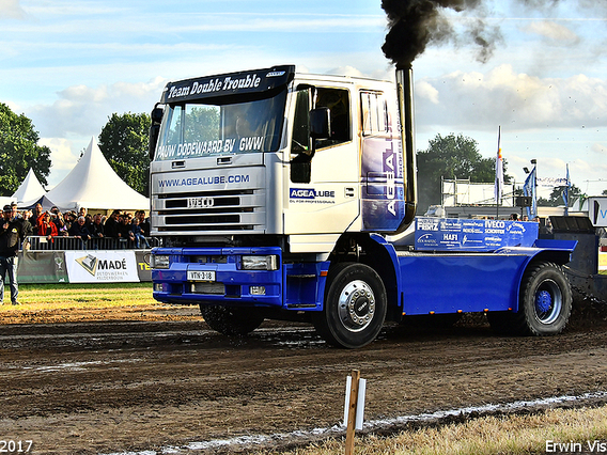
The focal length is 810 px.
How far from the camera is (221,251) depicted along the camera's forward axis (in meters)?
10.1

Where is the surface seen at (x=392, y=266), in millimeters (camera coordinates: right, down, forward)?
(1175, 514, 10709)

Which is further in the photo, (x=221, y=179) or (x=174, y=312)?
(x=174, y=312)

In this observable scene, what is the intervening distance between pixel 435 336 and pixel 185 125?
16.1 feet

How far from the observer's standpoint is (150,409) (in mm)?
6733

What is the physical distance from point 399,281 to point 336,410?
410 centimetres

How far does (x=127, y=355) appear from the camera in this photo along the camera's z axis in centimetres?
986

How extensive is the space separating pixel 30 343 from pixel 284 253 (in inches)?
154

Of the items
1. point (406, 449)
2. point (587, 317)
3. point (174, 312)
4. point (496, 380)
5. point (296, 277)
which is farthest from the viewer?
point (174, 312)

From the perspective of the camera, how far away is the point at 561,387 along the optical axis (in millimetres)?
8037

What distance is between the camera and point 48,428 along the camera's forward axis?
603 centimetres

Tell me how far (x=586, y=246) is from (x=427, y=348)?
16.1ft

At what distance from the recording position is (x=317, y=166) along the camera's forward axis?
9903 millimetres

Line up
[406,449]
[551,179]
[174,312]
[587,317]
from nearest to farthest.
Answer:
[406,449] < [587,317] < [174,312] < [551,179]

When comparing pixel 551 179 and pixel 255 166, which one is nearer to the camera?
pixel 255 166

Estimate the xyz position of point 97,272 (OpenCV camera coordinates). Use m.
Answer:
(-5.60, 1.24, 21.99)

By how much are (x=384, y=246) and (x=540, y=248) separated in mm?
3172

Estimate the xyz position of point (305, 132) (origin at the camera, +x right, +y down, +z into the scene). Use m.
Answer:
(0.02, -1.13, 9.74)

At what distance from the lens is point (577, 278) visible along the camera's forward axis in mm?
13722

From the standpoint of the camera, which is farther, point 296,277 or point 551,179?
point 551,179

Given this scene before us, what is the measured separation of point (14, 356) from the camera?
9738 mm

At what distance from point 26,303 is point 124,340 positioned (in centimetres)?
685

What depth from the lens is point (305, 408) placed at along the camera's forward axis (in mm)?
6865
